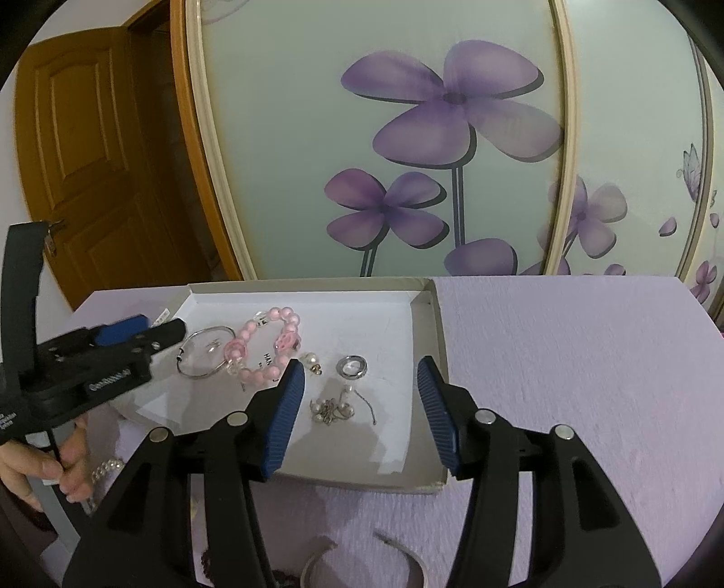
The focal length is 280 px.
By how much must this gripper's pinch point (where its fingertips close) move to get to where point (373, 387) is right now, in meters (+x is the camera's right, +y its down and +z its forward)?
(0.008, 0.034, 0.073)

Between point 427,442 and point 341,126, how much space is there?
0.563 metres

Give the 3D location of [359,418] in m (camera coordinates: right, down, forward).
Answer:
(-0.001, 0.087, 0.182)

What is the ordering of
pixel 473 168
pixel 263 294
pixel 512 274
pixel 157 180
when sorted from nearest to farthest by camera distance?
pixel 263 294 → pixel 473 168 → pixel 512 274 → pixel 157 180

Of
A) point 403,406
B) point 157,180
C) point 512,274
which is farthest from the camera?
point 157,180

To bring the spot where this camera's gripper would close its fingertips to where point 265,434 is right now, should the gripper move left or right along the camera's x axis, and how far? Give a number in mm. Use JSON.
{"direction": "left", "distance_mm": 29}

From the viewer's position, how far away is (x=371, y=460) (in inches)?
6.13

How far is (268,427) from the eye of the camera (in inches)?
2.94

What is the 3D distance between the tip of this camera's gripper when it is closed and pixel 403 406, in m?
0.078

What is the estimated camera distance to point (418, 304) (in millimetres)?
269

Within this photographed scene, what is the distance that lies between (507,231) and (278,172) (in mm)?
553

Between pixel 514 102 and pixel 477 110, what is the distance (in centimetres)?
9.0

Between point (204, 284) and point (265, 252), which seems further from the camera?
point (265, 252)

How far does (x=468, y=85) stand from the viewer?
409 millimetres

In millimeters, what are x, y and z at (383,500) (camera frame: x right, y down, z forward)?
(13, 123, 133)

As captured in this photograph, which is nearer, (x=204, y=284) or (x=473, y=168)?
(x=204, y=284)

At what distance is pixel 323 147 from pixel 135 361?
547mm

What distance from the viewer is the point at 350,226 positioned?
63.9 centimetres

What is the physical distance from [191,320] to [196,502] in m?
0.216

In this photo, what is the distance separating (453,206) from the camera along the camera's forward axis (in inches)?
22.82

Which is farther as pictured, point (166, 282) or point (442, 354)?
point (166, 282)

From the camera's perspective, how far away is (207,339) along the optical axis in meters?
0.261

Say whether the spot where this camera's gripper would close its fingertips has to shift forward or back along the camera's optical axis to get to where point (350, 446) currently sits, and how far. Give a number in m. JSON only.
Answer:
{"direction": "forward", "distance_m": 0.036}

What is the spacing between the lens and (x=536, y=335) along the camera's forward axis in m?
0.218

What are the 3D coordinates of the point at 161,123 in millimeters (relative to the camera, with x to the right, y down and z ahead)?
(-1312, -1125, 1221)

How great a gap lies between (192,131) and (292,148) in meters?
0.263

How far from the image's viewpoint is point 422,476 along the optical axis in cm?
14.1
